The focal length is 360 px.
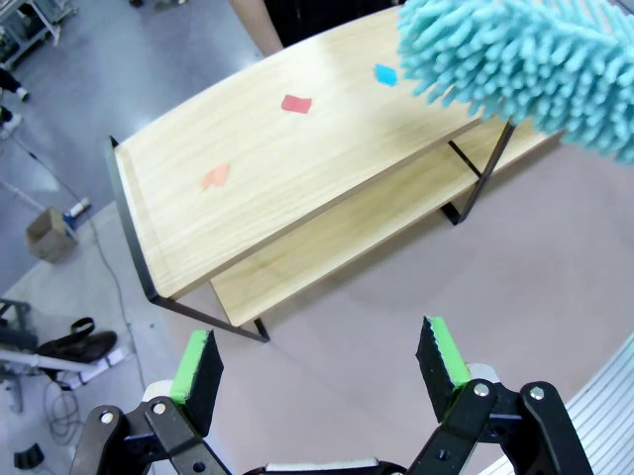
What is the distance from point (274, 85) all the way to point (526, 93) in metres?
0.24

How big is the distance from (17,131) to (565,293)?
12.232 ft

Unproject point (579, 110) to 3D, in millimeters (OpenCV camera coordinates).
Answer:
(169, -86, 178)

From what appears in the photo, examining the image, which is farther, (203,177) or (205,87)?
(205,87)

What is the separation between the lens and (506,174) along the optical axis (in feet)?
2.12

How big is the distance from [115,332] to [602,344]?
1847 millimetres

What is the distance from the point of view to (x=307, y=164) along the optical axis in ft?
1.00

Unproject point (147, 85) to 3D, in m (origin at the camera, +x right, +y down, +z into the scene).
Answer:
(-1.166, -1.079, 2.110)

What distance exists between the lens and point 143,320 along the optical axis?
1.52 m

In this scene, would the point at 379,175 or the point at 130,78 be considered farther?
the point at 130,78

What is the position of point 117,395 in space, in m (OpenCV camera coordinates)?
(-0.945, 0.721, 1.410)

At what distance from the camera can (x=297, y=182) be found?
0.988 feet

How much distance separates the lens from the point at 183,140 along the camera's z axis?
336 mm

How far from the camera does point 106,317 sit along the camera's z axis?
156.0 cm

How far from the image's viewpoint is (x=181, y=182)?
31.7cm

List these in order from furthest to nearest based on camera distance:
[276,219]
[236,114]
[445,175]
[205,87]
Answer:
[205,87] > [445,175] > [236,114] > [276,219]

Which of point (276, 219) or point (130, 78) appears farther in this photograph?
point (130, 78)

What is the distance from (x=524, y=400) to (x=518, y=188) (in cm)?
66.7

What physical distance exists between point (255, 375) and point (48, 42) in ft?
14.91

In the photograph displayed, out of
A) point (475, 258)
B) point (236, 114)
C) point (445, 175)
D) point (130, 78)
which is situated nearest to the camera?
point (236, 114)

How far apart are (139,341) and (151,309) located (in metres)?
0.17

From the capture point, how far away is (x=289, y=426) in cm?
54.7

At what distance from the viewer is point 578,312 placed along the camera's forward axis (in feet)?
1.76
